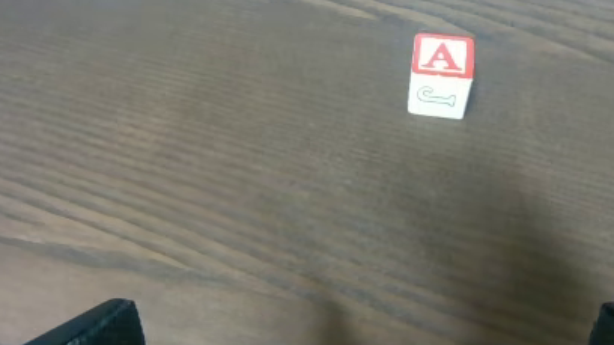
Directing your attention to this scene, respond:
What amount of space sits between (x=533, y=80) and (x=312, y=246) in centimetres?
15.6

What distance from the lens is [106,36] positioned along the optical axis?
0.314m

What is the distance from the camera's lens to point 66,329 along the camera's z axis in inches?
3.30

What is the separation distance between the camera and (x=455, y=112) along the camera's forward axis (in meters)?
0.245

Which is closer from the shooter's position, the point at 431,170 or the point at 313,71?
the point at 431,170

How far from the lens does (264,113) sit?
10.50 inches

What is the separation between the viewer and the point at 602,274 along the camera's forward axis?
7.78 inches

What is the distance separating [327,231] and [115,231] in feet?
0.322

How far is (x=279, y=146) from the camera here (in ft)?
0.832

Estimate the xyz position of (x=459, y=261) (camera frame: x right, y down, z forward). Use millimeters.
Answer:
(67, 39, 209)

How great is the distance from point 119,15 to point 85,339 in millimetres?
287

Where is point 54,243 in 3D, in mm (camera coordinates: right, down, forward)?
(-113, 32, 236)

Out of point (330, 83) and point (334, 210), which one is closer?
point (334, 210)

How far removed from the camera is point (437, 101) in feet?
0.795

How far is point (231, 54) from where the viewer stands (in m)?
0.295

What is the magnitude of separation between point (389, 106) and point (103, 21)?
0.194 m

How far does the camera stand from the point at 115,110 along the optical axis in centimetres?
27.9

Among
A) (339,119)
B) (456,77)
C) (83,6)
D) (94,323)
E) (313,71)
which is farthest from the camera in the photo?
(83,6)

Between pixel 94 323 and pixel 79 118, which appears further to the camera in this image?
pixel 79 118

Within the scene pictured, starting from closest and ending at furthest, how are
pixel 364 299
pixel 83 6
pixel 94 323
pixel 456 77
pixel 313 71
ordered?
pixel 94 323 → pixel 364 299 → pixel 456 77 → pixel 313 71 → pixel 83 6

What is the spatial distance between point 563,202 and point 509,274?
47mm

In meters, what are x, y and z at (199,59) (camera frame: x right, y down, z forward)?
(-0.062, -0.067, 0.295)

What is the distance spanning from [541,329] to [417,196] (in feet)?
0.254
